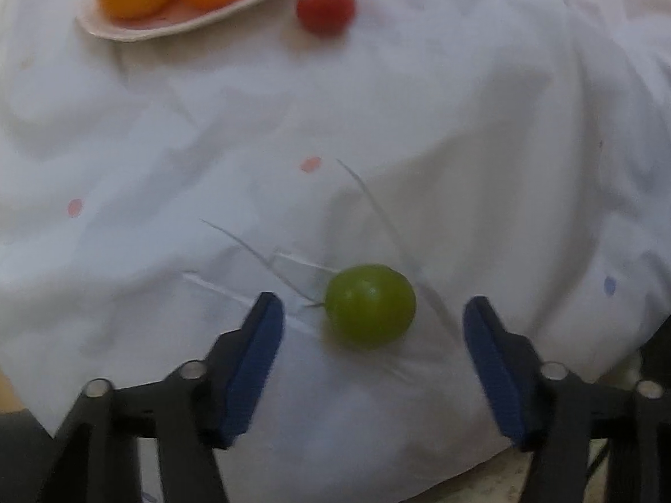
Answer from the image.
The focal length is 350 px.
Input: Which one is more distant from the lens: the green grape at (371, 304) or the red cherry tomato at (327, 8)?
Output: the red cherry tomato
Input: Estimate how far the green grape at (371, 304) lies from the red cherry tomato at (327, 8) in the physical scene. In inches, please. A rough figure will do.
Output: 6 inches
